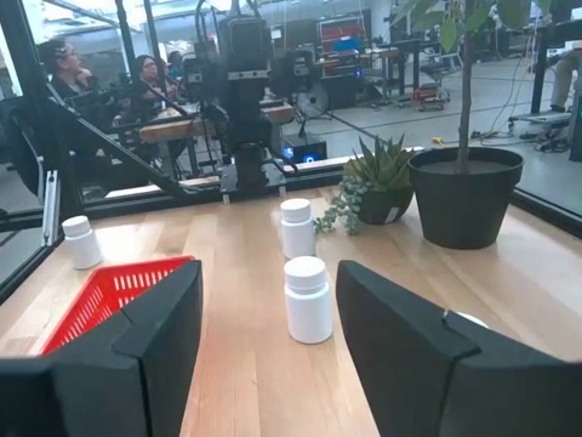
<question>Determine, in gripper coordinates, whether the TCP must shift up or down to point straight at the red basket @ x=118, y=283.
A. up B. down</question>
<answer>B</answer>
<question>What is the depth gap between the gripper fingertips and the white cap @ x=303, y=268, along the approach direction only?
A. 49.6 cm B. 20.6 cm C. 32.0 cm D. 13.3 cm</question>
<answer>B</answer>
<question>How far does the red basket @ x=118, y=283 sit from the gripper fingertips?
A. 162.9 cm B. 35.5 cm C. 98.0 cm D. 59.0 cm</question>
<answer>B</answer>
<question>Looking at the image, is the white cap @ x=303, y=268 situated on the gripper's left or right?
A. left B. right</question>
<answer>B</answer>
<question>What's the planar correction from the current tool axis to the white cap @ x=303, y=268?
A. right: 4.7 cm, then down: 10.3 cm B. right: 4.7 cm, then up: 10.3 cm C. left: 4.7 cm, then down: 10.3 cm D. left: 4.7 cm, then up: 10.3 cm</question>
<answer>A</answer>
